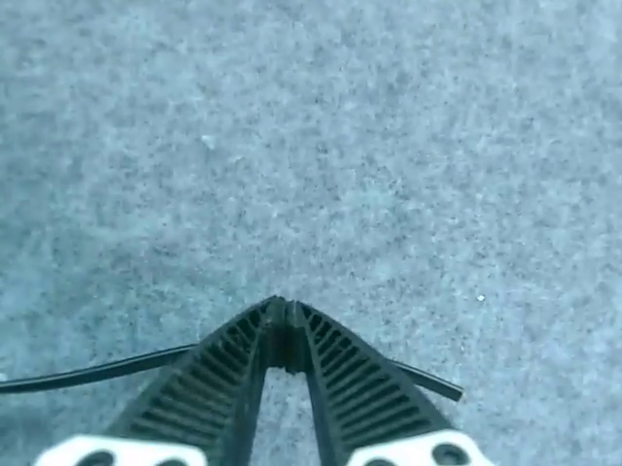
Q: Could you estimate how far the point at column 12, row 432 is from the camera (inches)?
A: 4.9 in
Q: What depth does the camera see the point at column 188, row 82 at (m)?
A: 0.143 m
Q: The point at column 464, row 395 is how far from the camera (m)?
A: 0.141 m
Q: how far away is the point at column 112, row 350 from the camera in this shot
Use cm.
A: 13.0 cm
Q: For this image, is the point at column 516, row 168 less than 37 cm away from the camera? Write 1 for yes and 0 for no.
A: 1
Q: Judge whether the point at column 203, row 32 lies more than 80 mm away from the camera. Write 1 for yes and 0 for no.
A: 1
